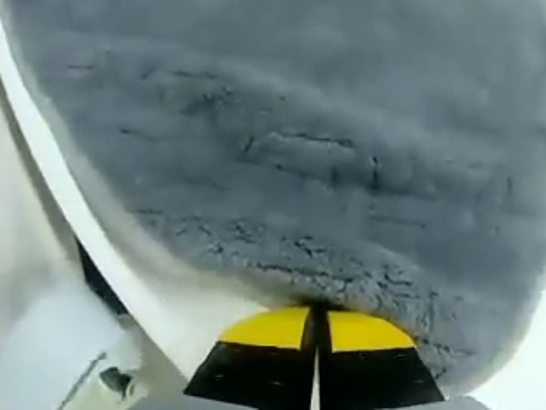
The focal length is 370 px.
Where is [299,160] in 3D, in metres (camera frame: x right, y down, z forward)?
(0.010, -0.017, 0.136)

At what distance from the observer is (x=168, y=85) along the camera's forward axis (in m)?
0.14

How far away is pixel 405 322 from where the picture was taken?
118 millimetres

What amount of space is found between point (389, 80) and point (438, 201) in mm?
59

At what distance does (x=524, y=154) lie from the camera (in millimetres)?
146

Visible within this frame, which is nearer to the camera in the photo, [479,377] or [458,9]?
[479,377]

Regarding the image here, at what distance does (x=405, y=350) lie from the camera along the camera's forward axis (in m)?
0.09

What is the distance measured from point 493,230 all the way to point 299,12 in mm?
136

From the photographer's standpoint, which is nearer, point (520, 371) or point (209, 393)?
point (209, 393)

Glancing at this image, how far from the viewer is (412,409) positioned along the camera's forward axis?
0.206ft

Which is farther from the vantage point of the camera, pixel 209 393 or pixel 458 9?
pixel 458 9

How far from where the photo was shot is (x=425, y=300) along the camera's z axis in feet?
0.40

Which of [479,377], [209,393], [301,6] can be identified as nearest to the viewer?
[209,393]

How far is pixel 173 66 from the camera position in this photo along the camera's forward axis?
0.14 m

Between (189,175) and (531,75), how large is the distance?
0.19 meters

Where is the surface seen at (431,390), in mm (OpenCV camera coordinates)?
(33, 43, 69)

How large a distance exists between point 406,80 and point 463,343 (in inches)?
4.60

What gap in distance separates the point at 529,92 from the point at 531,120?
1.9 centimetres

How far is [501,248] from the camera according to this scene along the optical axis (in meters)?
0.13

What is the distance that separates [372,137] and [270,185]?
44 mm

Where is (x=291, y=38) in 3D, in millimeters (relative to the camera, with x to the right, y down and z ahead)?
(8, -75, 155)

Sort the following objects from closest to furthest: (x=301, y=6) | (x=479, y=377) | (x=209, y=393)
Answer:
(x=209, y=393)
(x=479, y=377)
(x=301, y=6)

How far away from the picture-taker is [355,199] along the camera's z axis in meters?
0.13
